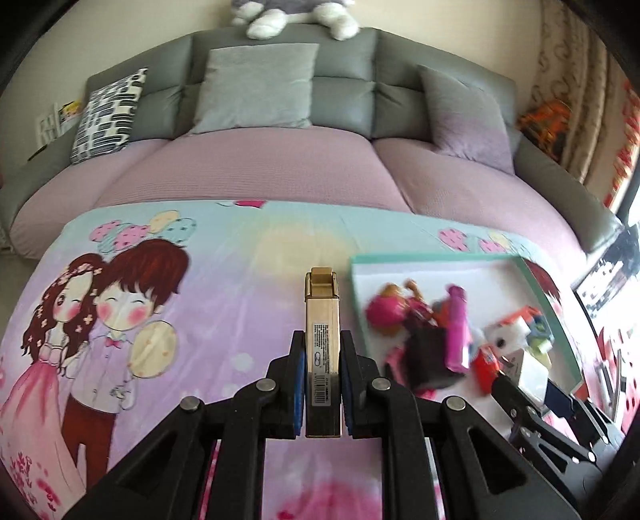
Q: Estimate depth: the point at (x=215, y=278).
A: 263 millimetres
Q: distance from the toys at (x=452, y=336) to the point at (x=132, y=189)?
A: 639 millimetres
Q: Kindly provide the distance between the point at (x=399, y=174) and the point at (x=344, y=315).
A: 489 millimetres
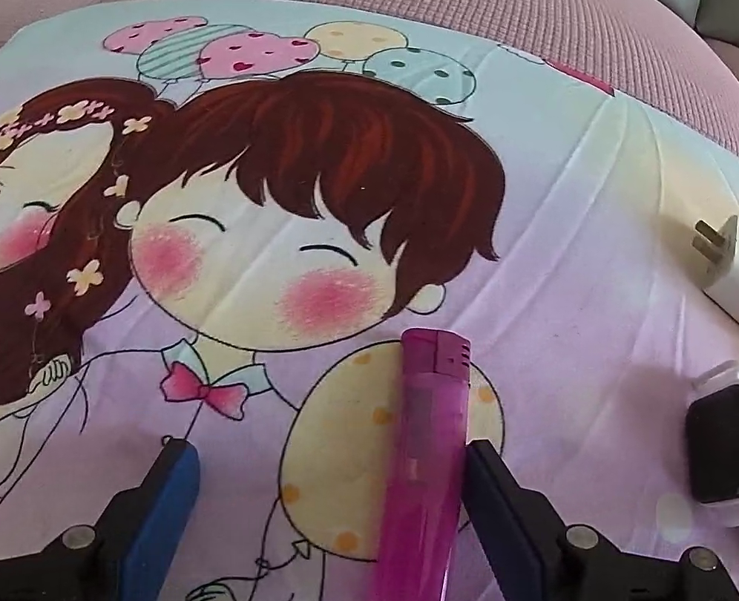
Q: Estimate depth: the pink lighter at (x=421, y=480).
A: 106 millimetres
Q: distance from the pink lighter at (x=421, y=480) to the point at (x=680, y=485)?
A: 94 millimetres
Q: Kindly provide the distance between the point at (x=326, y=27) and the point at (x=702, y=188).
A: 234 millimetres
